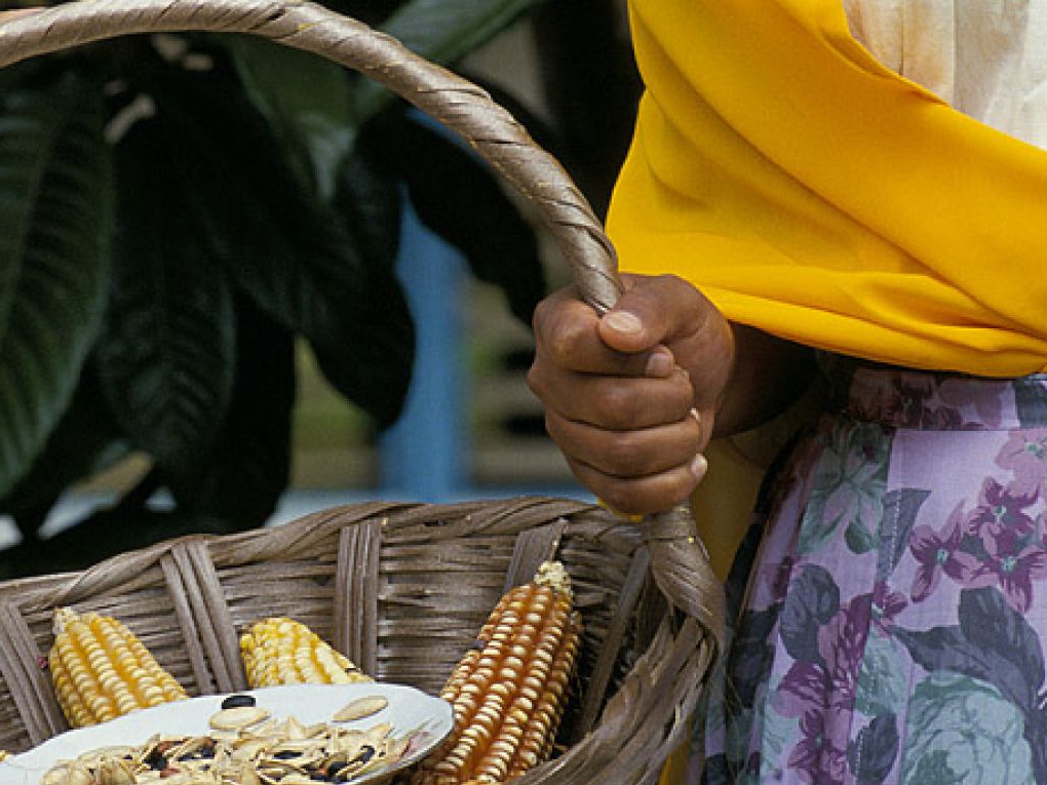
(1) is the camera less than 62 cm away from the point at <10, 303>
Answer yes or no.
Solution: no
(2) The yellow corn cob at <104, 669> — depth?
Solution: 98.7 cm
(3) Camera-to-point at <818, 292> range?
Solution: 85.2 cm
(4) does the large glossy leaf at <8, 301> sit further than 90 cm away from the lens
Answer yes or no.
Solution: yes
